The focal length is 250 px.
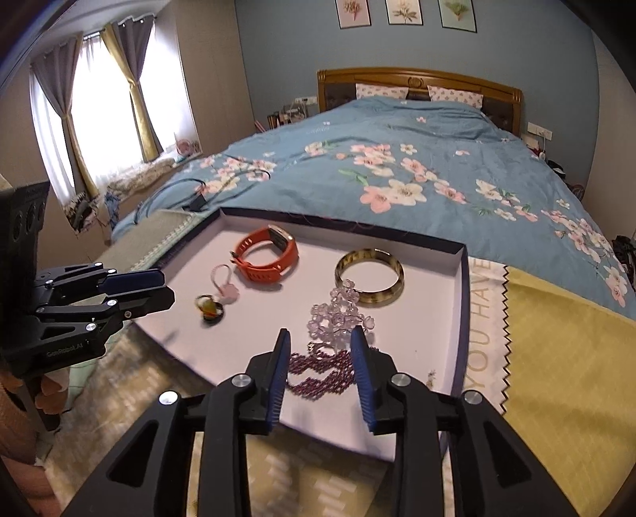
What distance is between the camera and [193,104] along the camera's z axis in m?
1.679

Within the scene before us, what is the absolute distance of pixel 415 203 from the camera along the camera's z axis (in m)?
0.439

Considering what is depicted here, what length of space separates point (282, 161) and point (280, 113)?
5.910 ft

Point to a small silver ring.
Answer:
(318, 349)

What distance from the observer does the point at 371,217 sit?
0.414 m

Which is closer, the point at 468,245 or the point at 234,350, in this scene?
the point at 234,350

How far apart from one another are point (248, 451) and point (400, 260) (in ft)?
0.680

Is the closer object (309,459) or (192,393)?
(309,459)

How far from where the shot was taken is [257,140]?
3.592 ft

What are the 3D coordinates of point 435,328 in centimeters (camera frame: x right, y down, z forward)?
(9.1, 4.1, 17.4)

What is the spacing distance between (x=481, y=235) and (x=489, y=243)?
24 millimetres

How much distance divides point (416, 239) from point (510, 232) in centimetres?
33.2

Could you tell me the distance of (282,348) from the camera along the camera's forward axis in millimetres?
103

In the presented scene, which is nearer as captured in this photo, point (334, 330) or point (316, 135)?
point (334, 330)

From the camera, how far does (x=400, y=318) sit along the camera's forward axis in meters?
0.184

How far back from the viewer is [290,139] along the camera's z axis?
3.285ft

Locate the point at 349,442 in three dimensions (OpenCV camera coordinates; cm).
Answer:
(1.8, 10.1, 12.2)

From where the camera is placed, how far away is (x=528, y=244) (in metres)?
0.345
